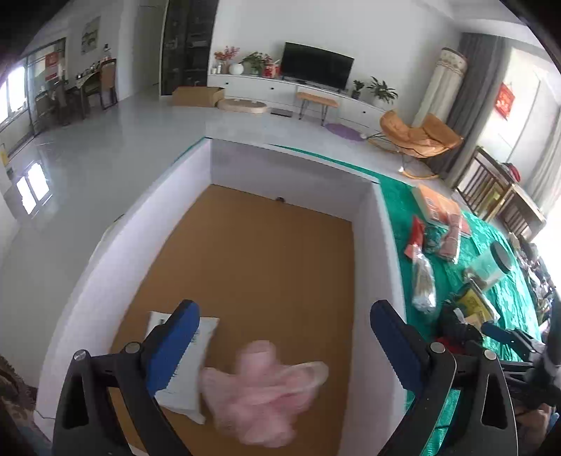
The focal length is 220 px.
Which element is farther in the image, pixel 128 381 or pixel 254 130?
pixel 254 130

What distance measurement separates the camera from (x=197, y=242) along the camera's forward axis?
28.6cm

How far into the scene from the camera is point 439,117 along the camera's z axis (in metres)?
1.85

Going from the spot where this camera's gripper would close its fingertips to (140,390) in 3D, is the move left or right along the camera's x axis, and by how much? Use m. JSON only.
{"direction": "left", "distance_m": 0.044}

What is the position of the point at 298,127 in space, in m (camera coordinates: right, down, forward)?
(0.168, -1.241, 2.108)

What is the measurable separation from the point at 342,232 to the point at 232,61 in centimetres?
295.7

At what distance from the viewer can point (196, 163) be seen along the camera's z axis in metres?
0.30

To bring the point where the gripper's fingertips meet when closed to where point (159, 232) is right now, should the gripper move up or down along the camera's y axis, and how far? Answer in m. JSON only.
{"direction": "up", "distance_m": 0.047}

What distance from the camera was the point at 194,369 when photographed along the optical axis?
17.7cm

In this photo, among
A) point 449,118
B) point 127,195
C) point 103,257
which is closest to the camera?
point 103,257

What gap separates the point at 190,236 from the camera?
0.950 feet

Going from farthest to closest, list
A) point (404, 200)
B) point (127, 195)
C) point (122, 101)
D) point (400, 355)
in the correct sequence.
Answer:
1. point (122, 101)
2. point (127, 195)
3. point (404, 200)
4. point (400, 355)

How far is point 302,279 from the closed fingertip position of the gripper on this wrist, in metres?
0.16

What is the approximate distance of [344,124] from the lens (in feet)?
7.96

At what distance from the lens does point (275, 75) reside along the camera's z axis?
2126mm

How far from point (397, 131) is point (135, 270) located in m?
2.25

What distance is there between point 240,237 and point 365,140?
8.209ft

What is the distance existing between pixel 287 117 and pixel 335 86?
2.643 feet

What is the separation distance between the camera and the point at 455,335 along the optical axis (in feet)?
0.76

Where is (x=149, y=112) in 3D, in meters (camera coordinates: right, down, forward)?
(-1.732, -1.671, 2.025)

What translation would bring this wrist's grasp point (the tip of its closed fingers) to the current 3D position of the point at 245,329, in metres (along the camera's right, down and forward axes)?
(-0.042, 0.062, 0.095)

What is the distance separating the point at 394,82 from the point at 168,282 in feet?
10.31

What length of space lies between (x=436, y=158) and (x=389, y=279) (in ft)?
9.46

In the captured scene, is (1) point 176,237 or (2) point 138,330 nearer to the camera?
(2) point 138,330

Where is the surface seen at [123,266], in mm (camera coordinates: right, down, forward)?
(-176, 26, 190)

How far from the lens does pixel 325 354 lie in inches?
8.74
